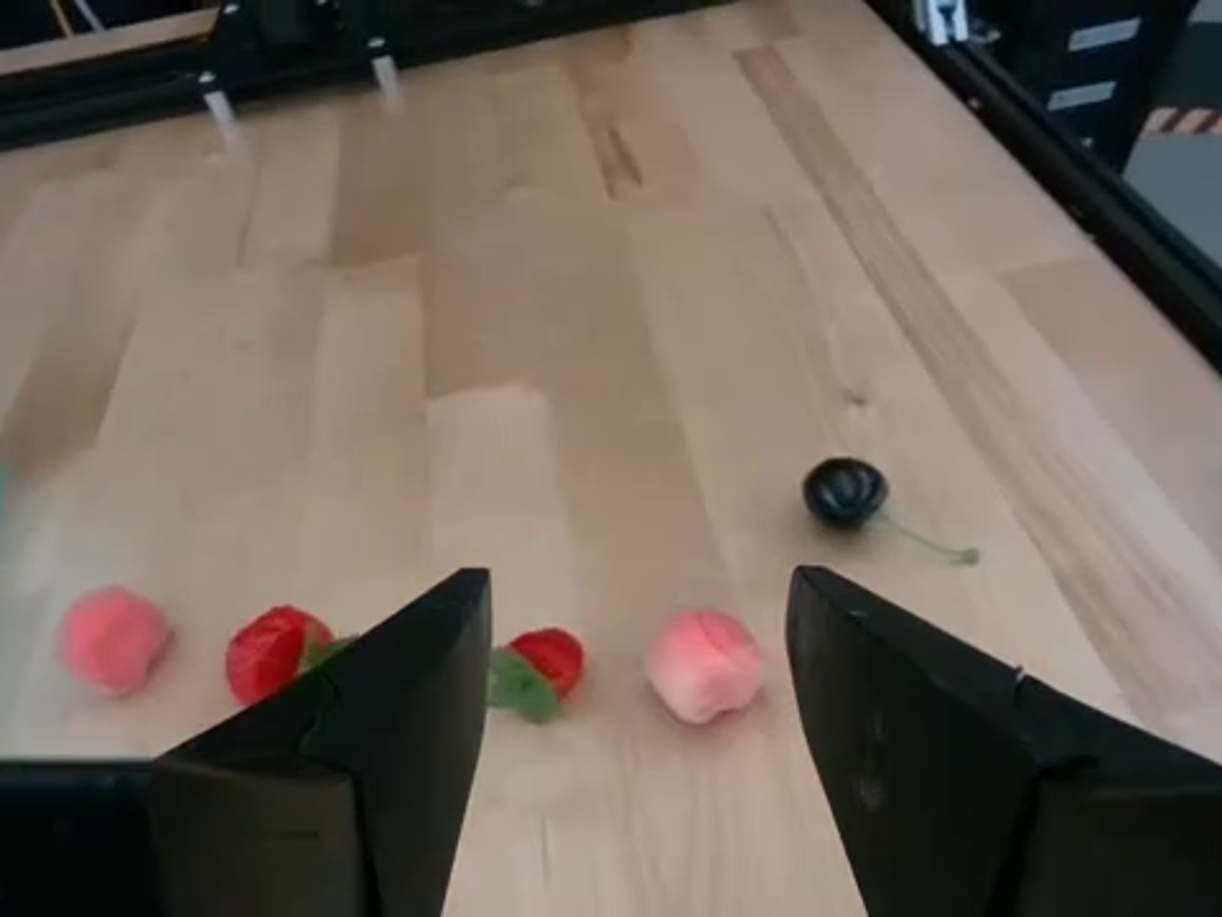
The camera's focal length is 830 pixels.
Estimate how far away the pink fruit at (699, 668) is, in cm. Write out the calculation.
True size: about 3.0 cm
Opposite edges: (658, 696), (751, 634)
Size in pixels = sqrt((751 - 658)^2 + (696 - 634)^2) = 112 px
Depth = focal length * true size / size in pixels = 830 * 3.0 / 112 = 22.2 cm
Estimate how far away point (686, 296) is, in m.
0.350
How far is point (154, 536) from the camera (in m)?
0.306
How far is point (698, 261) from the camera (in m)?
0.364
